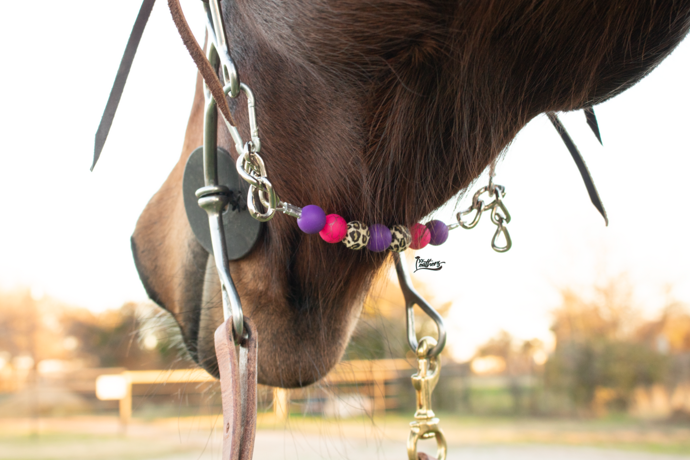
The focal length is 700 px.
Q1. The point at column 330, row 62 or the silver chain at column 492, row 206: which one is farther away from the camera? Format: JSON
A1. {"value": "silver chain at column 492, row 206"}

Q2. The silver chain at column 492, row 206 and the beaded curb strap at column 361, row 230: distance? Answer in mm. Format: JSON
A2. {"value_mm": 116}

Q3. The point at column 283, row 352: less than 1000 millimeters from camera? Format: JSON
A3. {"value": true}

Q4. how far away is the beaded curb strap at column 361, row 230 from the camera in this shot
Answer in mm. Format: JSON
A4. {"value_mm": 460}

